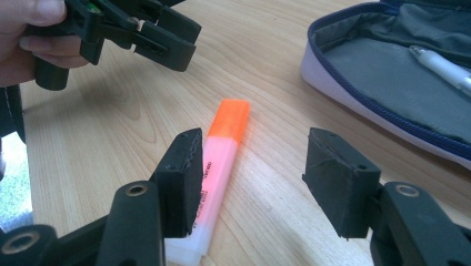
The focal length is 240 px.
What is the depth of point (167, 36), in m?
0.172
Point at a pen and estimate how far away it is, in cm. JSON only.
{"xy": [450, 71], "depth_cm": 17.8}
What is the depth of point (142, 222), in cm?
5.5
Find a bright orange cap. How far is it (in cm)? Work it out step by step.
Location: (228, 126)
Edge pixels: (216, 115), (246, 124)
Size in the image = sqrt((246 - 216)^2 + (124 - 115)^2) = 31 px
True size: about 2.4 cm
Distance = focal length * true size / size in the image = 240 * 2.4 / 31 = 18.6 cm
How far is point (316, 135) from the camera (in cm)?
9.3
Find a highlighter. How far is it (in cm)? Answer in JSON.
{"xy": [186, 249], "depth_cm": 12.8}
